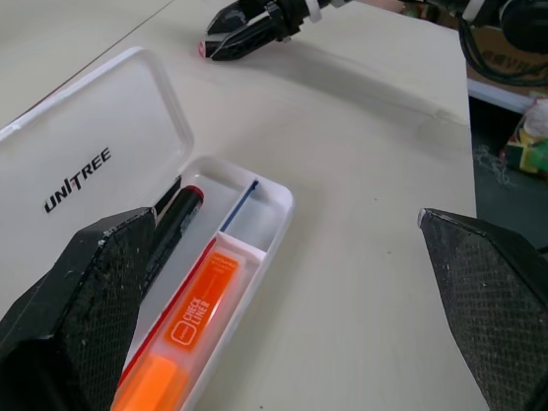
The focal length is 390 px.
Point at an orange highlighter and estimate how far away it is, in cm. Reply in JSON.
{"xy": [151, 395], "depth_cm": 18.7}
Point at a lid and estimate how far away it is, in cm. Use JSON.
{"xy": [97, 152], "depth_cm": 23.1}
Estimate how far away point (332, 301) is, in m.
0.259
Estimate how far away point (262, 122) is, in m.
0.369
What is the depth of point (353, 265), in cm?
27.9
